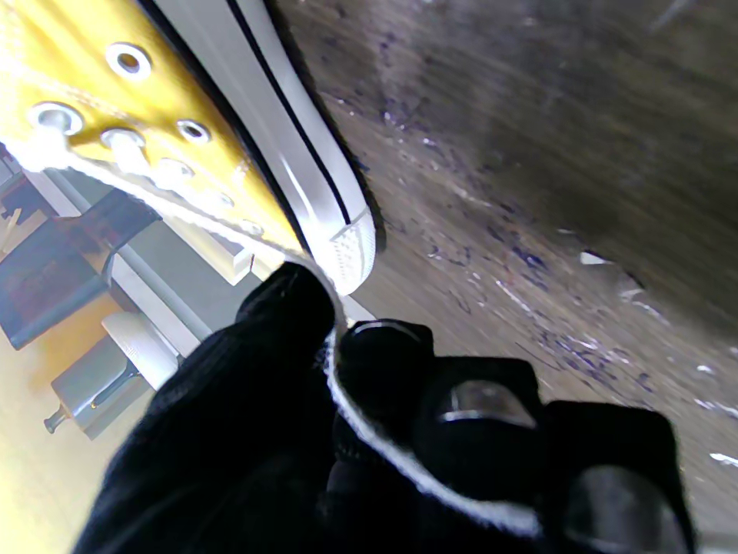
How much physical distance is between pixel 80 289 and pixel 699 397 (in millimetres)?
633

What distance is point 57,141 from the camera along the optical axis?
11.4cm

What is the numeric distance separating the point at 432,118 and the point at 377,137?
3.1 cm

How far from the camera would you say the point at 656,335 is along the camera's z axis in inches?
4.01

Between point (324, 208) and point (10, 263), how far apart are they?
62.7 centimetres

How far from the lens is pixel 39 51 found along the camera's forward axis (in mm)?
96

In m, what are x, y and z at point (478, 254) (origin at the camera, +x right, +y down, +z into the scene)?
(0.038, -0.008, 0.143)

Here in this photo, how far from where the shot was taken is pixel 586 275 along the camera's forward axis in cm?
10.5

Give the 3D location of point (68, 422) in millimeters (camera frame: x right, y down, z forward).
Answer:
(-339, 164, 472)

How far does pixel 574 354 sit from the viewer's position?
145mm

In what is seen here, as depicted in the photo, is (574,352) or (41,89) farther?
(574,352)

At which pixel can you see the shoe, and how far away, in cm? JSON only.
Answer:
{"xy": [157, 131], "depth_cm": 12.0}

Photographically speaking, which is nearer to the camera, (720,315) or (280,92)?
(720,315)

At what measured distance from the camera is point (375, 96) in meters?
0.12

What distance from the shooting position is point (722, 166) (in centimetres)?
6.1

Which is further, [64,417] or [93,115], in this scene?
[64,417]

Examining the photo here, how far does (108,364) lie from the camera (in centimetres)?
49.6
